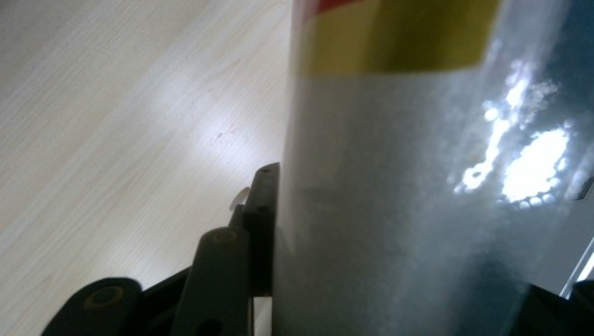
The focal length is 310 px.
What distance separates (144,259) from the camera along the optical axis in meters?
0.423

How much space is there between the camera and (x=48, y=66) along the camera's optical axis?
16.0 cm

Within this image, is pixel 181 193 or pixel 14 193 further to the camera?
pixel 181 193

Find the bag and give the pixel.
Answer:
(420, 195)

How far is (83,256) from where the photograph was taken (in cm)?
30.3

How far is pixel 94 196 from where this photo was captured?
259mm

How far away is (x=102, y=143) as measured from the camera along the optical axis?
22.8 centimetres

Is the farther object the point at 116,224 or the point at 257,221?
the point at 116,224

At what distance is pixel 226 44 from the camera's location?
11.02 inches

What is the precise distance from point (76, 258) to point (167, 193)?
0.361 feet

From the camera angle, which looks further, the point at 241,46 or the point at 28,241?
the point at 241,46

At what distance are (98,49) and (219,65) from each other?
0.124m

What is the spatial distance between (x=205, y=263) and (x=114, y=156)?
0.746ft

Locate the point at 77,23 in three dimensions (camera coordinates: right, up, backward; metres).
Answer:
(-0.115, 0.076, -0.159)

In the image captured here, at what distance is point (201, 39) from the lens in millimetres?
248

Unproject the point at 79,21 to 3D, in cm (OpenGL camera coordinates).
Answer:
(-11.4, 7.7, -15.9)

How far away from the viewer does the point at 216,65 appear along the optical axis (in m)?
0.287

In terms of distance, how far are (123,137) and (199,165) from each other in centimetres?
15.3
